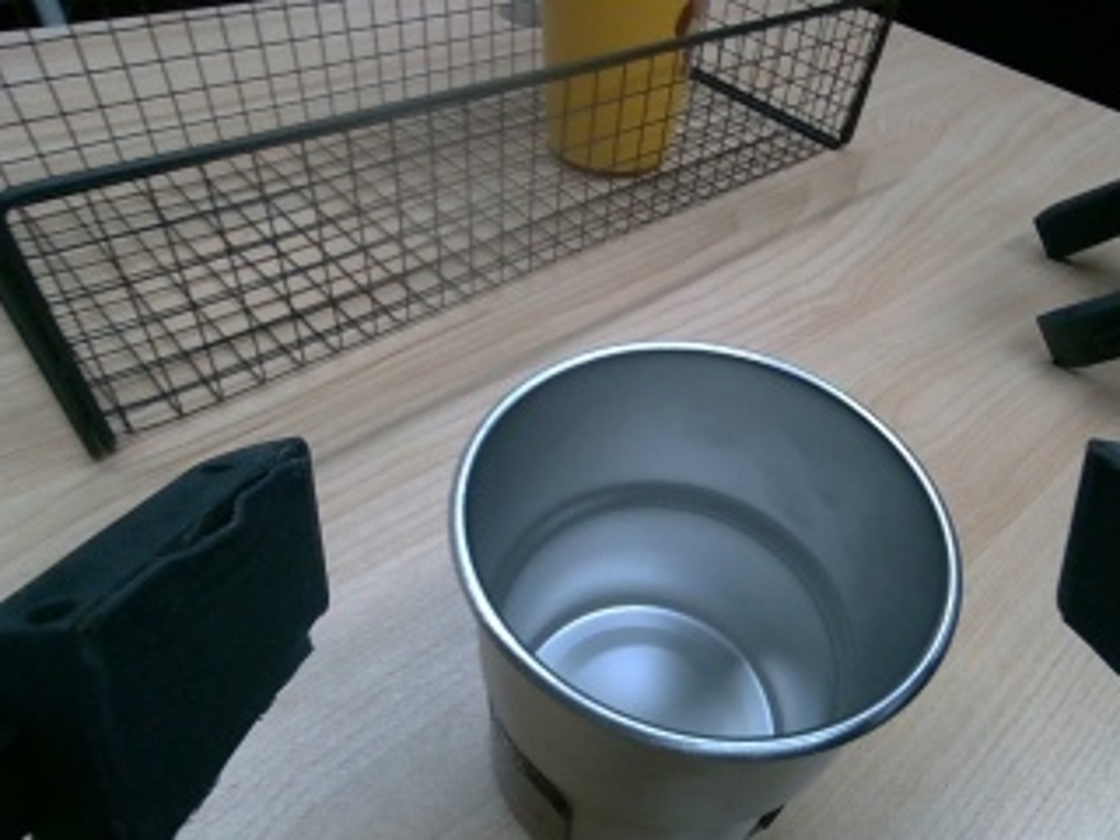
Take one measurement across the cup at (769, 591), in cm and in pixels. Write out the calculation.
Physical size ≈ 7.4 cm
Opposite edges: (463, 591), (960, 591)
Size in the image = 960 - 463 = 497 px
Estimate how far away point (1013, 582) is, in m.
0.219
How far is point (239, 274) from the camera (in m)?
0.275
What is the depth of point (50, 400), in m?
0.225
